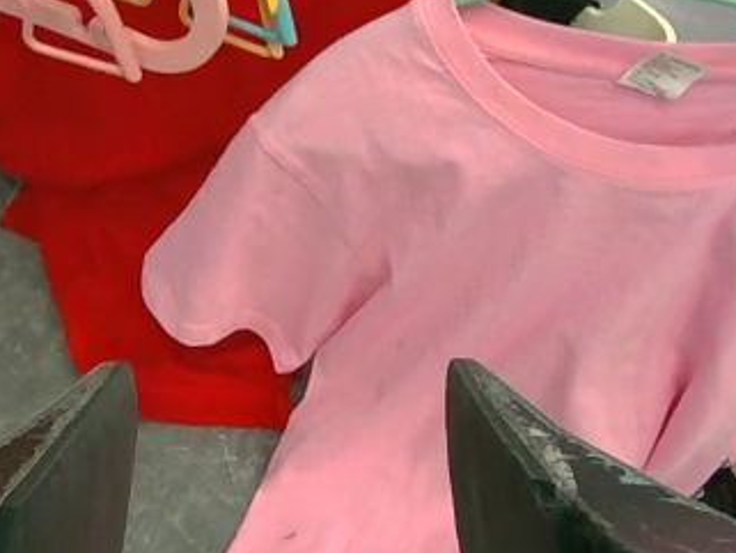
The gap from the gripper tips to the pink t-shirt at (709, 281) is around 407 millimeters.
